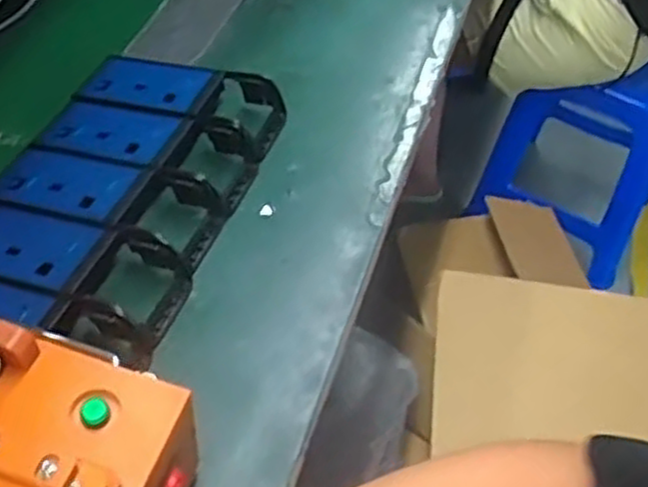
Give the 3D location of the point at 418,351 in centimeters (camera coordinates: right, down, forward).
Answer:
(14.1, 16.0, 115.6)

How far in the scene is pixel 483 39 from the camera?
5.020ft

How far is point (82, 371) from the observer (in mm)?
490

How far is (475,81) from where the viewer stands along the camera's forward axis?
1.637m

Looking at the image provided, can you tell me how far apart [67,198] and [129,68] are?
20.5 centimetres

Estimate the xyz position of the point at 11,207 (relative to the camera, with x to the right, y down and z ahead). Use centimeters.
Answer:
(-28.5, -3.3, 70.9)

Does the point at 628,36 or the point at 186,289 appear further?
the point at 628,36

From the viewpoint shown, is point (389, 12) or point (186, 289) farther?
point (389, 12)

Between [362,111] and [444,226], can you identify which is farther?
[444,226]

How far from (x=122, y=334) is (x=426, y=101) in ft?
1.534

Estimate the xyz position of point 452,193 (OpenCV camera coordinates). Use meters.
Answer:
(0.315, -0.122, 1.901)

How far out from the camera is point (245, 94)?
84.3cm

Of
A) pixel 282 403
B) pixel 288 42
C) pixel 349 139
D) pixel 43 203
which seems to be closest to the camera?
pixel 282 403

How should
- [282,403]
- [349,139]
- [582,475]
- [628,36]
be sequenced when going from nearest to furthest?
[582,475]
[282,403]
[349,139]
[628,36]

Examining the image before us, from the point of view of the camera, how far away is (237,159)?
2.587 ft

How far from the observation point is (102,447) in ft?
1.515

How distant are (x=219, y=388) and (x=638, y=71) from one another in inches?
46.79

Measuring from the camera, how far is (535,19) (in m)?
1.462

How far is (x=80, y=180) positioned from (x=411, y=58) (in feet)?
1.416

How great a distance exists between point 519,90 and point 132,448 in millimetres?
1299

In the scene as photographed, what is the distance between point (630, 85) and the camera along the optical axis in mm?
1526

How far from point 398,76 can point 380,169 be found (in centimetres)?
17.0

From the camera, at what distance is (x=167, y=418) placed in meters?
0.473
